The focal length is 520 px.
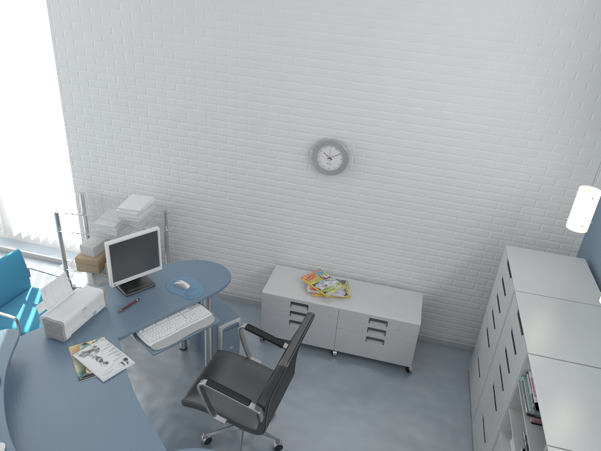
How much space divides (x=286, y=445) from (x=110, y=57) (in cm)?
311

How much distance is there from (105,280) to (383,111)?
284 centimetres

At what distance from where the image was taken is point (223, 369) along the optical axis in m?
3.35

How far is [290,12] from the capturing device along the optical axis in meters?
3.53

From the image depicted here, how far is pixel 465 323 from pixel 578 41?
88.9 inches

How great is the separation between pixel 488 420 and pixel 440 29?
2.48 m

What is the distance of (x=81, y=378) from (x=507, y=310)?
251 centimetres

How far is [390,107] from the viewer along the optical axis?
12.0 feet

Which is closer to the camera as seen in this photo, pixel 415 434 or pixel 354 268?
pixel 415 434

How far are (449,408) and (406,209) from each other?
58.7 inches

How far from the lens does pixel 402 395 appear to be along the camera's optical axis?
3866 mm

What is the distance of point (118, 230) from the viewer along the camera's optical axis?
429cm

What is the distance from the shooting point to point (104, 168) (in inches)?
176

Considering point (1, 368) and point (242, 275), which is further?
point (242, 275)

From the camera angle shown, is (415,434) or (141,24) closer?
(415,434)

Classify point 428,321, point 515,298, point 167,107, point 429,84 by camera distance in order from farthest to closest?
1. point 428,321
2. point 167,107
3. point 429,84
4. point 515,298

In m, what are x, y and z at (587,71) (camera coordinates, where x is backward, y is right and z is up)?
(-3.26, 1.80, 0.96)

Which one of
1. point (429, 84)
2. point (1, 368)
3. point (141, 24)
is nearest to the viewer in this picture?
point (1, 368)

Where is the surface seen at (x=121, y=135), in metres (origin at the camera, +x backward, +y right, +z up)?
(-4.28, -1.47, 0.74)

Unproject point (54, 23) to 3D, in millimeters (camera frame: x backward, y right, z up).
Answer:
(-3984, -1880, 1543)

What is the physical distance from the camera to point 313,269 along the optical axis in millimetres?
4417

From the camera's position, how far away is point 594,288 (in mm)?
3216

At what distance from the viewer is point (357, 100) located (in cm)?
369
